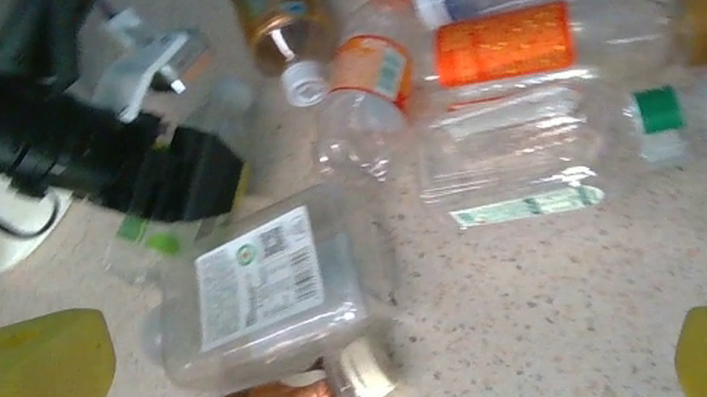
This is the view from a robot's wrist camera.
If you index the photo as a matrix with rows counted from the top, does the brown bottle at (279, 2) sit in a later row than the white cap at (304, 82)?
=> no
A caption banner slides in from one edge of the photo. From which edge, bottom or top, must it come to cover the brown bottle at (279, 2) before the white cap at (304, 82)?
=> top
